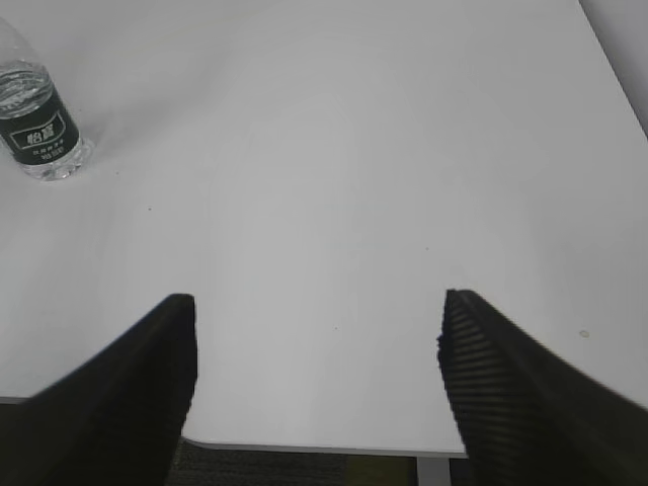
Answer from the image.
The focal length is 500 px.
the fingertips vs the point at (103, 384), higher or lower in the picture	higher
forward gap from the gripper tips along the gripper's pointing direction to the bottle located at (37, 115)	28 cm
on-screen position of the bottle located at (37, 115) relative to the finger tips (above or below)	above
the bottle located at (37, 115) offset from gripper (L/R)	left by 21 cm
